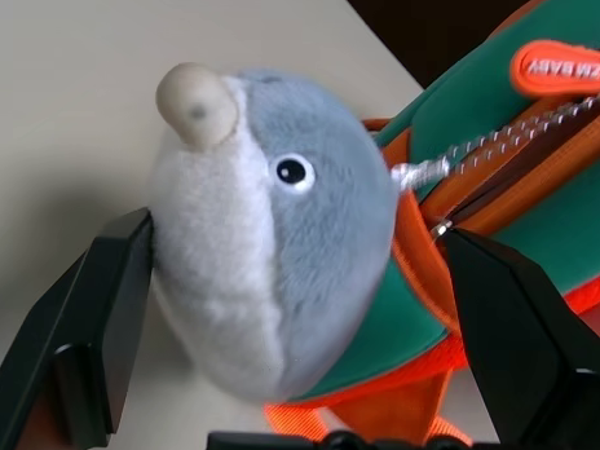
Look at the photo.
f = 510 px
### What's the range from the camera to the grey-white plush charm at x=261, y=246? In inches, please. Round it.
The grey-white plush charm at x=261, y=246 sits about 4 in away.

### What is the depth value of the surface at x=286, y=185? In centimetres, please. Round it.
The camera is 11 cm from the surface at x=286, y=185.

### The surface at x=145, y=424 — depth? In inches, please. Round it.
It's 8 in away.

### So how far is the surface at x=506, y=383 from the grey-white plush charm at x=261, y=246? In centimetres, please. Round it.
I get 5 cm.

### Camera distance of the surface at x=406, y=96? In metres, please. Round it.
Approximately 0.55 m.

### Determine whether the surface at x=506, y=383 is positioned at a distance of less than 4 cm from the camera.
No

